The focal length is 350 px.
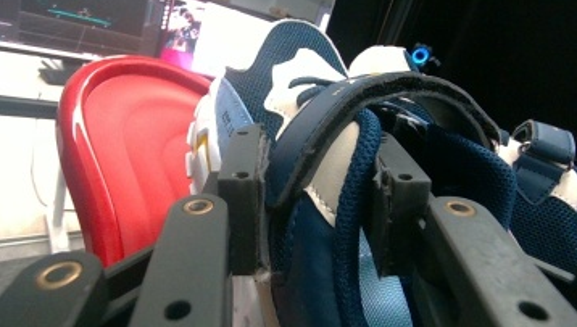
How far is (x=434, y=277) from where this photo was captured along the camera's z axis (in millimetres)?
74

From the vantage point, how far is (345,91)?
0.310 ft

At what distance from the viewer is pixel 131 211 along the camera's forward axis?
190 millimetres

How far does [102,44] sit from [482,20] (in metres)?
1.47

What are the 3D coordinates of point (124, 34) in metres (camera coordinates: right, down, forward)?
(-0.688, -0.543, 1.453)

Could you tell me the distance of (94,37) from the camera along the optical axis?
53.86 inches

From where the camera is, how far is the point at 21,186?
167.2 cm

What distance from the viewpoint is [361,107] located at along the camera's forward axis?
0.10m

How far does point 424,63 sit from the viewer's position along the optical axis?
138.1 centimetres

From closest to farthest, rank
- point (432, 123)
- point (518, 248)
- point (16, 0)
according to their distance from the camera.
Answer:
point (518, 248)
point (432, 123)
point (16, 0)

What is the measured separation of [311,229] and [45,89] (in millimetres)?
1393

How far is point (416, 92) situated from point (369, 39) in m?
1.41

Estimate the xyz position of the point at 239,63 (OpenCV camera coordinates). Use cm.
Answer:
(-2.4, -4.8, 16.7)

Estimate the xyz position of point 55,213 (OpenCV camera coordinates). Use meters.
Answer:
(-1.062, 0.228, 1.581)

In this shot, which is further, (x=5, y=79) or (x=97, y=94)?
(x=5, y=79)

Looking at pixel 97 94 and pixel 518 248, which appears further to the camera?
pixel 97 94

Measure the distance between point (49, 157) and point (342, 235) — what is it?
71.11 inches

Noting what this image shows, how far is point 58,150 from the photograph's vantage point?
196 millimetres

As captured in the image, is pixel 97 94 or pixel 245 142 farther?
pixel 97 94

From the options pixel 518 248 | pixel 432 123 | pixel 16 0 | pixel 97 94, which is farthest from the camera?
pixel 16 0

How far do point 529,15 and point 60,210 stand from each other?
6.630 ft

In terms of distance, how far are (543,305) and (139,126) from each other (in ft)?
0.75

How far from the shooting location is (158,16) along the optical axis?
60.09 inches
